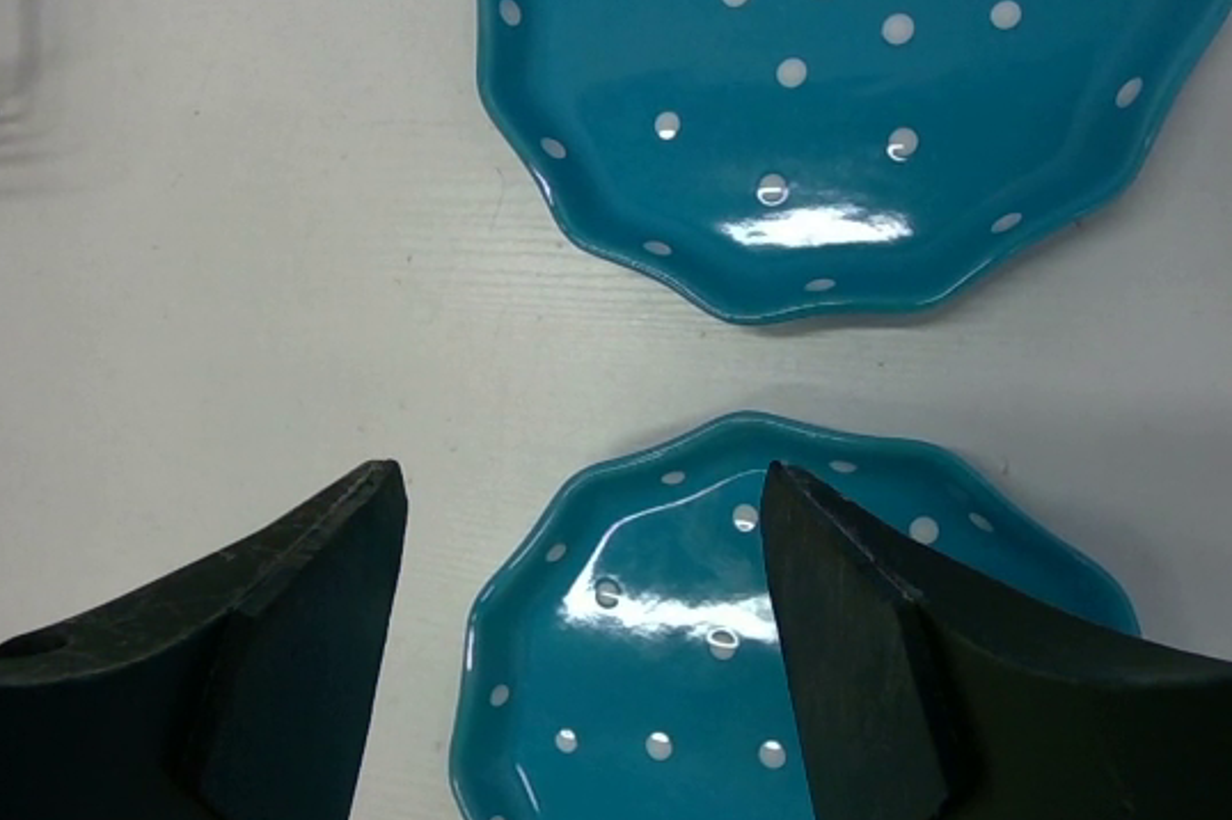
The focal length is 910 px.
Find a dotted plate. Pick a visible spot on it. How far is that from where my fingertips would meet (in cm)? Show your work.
Where the fingertips would meet: at (578, 482), depth ≈ 14.9 cm
Dotted plate: at (811, 60), depth ≈ 25.0 cm
Forward = object depth - fingertip depth = 25.0 - 14.9 = 10.1 cm
Right of the fingertips ≈ 6.5 cm
Down from the fingertips ≈ -10.3 cm
Distance = √(forward² + right² + down²) = √(10.1² + 6.5² + (-10.3)²) = 15.8 cm
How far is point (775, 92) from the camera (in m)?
0.253
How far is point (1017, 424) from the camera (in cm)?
24.0
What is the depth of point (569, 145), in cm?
26.9
